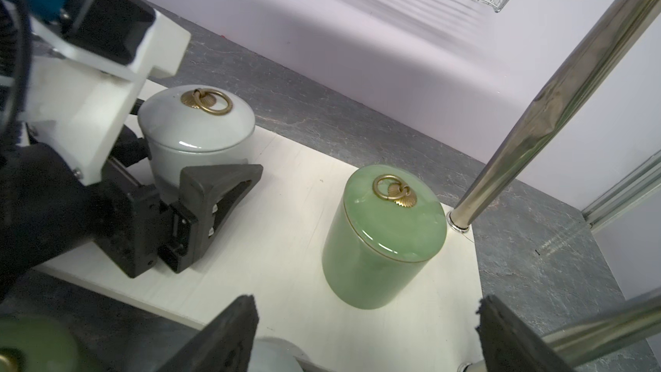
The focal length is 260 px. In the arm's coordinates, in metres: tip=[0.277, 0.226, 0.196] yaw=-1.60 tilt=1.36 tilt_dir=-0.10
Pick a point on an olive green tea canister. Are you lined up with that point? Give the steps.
Olive green tea canister: pixel (389, 225)
Spot straight below the gripper: below the picture
Gap right in the picture ≈ 0.025 m
Gap up in the picture ≈ 0.067 m
Picture right, in the arm's axes = (cos(yaw), sin(yaw)) = (cos(-1.60), sin(-1.60)) = (-0.029, -1.000)
Picture up, in the arm's axes = (-sin(yaw), cos(yaw)) = (1.000, -0.029)
Move = gap right × picture right + gap up × picture up = 0.025 × (-0.029, -1.000) + 0.067 × (1.000, -0.029) = (0.066, -0.027) m
Goal = tip + move = (0.277, 0.226) + (0.066, -0.027) = (0.343, 0.199) m
Length of the move = √(0.066² + (-0.027)²) = 0.071 m
Lined up (within 0.02 m)? 0.071 ≥ 0.02, so no
